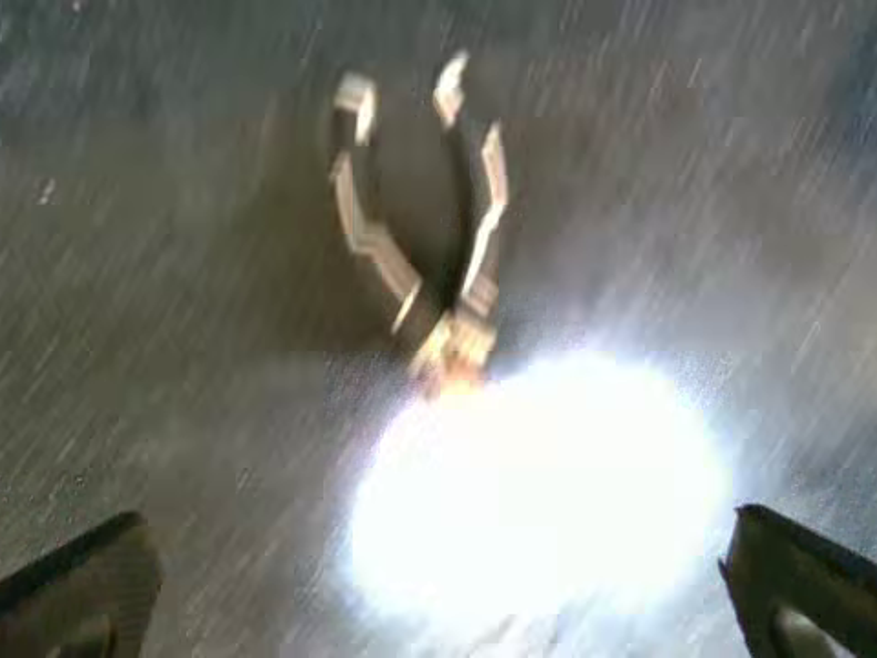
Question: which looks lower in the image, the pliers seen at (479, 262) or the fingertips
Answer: The fingertips.

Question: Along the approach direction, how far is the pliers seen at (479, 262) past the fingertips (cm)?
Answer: 13.3 cm.

